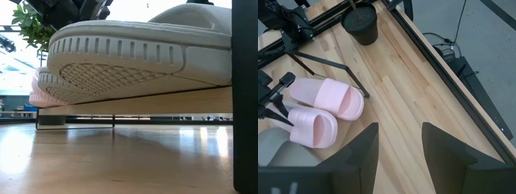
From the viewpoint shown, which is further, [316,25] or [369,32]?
[316,25]

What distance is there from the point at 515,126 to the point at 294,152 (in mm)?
1364

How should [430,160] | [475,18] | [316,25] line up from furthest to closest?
[475,18]
[316,25]
[430,160]

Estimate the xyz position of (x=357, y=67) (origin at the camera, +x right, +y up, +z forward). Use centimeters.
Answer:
(-10.5, 10.5, 61.3)

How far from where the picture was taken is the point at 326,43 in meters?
0.686

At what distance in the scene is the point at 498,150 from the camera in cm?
42.5

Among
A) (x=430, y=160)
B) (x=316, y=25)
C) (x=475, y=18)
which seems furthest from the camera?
(x=475, y=18)

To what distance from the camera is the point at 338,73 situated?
0.619m

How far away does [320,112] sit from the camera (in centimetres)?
44.2

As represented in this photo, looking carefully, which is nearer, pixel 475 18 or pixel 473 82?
pixel 473 82

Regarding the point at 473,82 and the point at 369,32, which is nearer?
the point at 369,32

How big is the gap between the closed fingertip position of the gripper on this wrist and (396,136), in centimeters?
39.8

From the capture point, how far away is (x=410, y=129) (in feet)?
1.622

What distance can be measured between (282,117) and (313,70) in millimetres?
269

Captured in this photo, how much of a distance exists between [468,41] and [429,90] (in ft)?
4.087

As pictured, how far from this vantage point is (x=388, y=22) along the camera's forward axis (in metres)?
0.656

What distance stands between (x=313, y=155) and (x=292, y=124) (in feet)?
0.333

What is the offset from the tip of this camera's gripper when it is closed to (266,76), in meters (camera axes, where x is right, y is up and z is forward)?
(-0.268, 0.062, 0.259)

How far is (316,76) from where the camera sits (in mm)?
636

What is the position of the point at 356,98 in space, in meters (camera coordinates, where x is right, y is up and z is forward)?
(-0.085, -0.005, 0.489)

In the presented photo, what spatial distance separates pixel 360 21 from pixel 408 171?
481 millimetres

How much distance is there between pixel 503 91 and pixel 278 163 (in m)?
1.456

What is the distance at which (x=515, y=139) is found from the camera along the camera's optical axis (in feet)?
3.852

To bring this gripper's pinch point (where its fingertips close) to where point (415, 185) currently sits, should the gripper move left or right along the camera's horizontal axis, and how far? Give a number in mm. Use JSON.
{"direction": "right", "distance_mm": 62}

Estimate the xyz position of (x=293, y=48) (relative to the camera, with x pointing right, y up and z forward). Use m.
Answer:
(-0.373, 0.193, 0.687)

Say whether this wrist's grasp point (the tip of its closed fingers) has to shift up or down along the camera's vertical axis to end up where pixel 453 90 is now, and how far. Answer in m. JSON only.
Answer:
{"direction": "up", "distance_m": 0.037}

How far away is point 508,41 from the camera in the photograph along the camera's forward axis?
1.435 m
